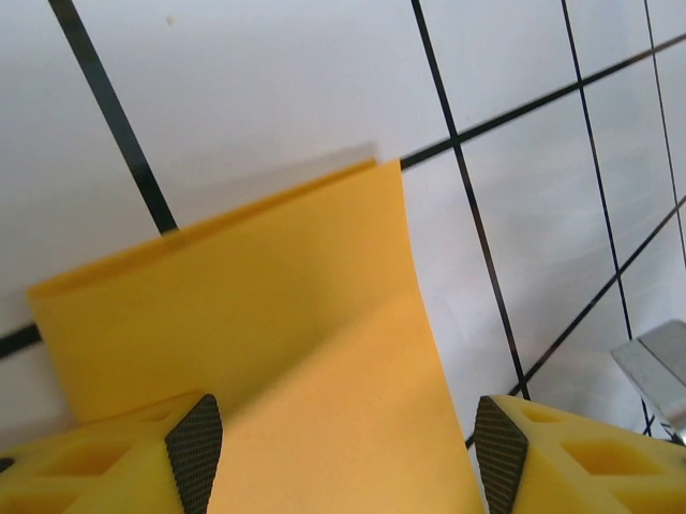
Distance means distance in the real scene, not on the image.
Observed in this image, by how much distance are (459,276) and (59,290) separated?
0.116m

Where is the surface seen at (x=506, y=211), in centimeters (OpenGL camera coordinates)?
(6.4, 1.9, -16.3)

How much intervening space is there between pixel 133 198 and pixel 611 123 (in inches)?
9.17

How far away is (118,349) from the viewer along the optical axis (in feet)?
0.279

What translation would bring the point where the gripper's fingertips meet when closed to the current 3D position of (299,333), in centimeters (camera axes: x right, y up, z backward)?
(-1.2, 1.5, -1.6)

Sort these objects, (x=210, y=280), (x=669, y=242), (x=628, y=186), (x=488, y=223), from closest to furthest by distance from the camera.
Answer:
(x=210, y=280) < (x=488, y=223) < (x=628, y=186) < (x=669, y=242)

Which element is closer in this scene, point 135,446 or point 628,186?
point 135,446

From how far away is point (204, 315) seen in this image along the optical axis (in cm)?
9.5

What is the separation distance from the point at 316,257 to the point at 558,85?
5.85 inches

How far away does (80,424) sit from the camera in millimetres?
81

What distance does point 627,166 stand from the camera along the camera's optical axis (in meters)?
0.230

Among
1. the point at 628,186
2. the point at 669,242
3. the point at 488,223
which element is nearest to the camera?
the point at 488,223

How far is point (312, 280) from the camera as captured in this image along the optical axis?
0.112 m

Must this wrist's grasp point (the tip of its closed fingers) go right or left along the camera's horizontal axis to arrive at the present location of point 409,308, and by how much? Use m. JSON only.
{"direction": "right", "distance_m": 0.020}

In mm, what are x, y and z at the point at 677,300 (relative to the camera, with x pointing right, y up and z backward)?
(222, -27, -276)

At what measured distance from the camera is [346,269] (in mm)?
118

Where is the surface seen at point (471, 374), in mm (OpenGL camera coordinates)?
(46, -41, -151)

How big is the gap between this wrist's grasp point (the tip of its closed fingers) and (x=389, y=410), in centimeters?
3.9

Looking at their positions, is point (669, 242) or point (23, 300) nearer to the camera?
point (23, 300)

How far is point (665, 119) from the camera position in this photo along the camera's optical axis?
0.263 metres

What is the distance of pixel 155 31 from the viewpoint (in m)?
0.089

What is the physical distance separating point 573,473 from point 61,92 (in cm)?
10.8

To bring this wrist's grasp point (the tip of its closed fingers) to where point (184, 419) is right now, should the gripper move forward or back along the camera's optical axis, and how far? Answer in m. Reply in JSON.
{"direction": "back", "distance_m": 0.017}

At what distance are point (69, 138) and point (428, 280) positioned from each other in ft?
0.339

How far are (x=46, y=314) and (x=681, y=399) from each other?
155mm

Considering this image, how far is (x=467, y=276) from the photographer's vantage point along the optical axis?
0.150 meters
